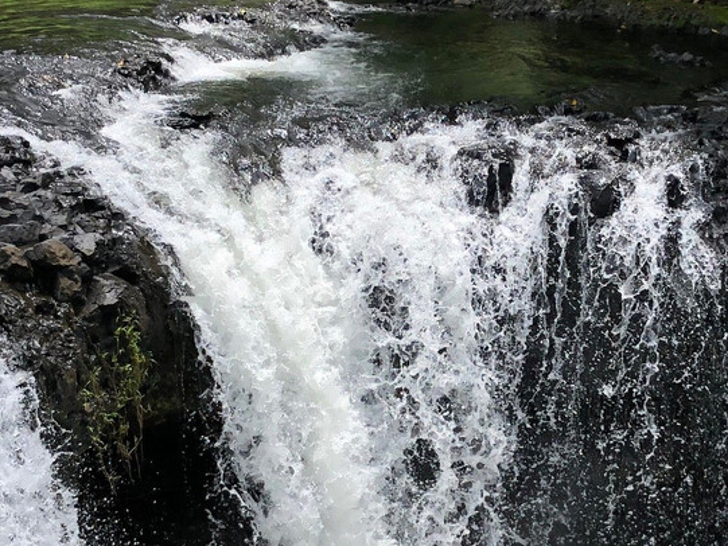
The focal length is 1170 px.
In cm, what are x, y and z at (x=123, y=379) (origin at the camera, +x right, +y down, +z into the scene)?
(-114, 51, 560)

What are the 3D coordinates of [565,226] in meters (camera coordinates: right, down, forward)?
(1.14, -0.26, 6.55)

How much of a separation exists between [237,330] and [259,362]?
7.7 inches

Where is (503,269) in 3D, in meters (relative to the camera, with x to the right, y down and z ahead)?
(0.78, -0.02, 6.47)

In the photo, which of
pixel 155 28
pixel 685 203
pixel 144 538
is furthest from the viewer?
pixel 155 28

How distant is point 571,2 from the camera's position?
11555 millimetres

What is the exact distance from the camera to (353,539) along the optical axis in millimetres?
5858

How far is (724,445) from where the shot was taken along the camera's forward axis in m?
6.44

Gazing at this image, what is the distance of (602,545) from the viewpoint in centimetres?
643

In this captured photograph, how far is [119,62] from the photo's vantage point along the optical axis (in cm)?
832

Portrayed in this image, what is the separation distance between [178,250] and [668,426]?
112 inches

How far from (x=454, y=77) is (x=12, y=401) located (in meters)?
4.92

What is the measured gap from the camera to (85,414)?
5459 millimetres

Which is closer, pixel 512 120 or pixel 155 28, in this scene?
pixel 512 120

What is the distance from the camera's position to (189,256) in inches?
236

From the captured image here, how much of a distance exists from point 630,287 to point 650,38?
4.69 metres

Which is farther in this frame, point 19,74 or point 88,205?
point 19,74

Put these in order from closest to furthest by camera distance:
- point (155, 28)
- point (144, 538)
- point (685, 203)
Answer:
point (144, 538), point (685, 203), point (155, 28)

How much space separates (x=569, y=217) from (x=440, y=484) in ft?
5.51

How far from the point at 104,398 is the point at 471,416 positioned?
6.42 ft

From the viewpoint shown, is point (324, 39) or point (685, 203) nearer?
point (685, 203)

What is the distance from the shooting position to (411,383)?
622 centimetres

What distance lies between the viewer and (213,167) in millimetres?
6607
